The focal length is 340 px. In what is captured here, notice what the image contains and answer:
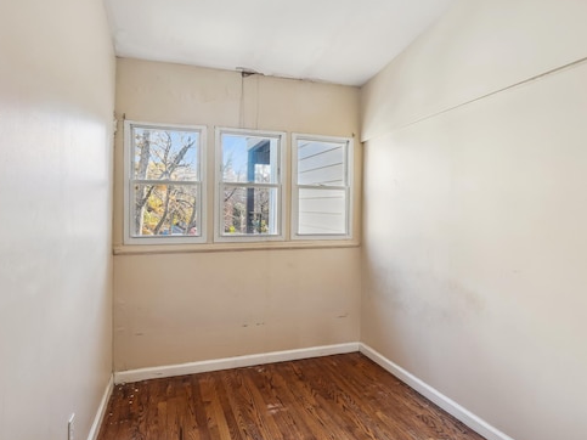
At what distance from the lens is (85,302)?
1.77 meters

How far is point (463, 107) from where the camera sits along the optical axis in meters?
2.22

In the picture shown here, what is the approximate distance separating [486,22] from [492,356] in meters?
2.00

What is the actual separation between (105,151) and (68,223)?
995mm

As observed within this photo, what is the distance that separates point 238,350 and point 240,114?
6.93 ft

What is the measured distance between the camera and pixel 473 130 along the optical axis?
216 cm

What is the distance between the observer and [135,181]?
9.03 feet

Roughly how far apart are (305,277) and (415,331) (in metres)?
1.04

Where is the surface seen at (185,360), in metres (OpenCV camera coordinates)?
(-0.92, 1.19, 2.89)

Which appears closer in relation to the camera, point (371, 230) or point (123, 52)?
point (123, 52)

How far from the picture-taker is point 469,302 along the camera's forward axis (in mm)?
2217

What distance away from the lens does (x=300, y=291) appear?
3218 mm

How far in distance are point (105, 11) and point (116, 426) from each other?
8.74 feet

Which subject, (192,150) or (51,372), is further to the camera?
(192,150)

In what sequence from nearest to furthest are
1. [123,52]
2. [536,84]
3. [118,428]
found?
[536,84] < [118,428] < [123,52]

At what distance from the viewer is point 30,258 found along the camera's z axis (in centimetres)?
105

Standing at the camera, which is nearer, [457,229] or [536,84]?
[536,84]

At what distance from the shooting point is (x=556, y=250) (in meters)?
1.74

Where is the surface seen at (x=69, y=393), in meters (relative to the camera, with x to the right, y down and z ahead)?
(-0.99, 0.76, 1.49)

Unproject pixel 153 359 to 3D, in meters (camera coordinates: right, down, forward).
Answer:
(-1.16, 1.15, 2.80)

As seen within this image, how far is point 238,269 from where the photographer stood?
3.02 m

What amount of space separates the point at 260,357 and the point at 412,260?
159 centimetres

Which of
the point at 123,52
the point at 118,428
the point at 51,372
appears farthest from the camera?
the point at 123,52
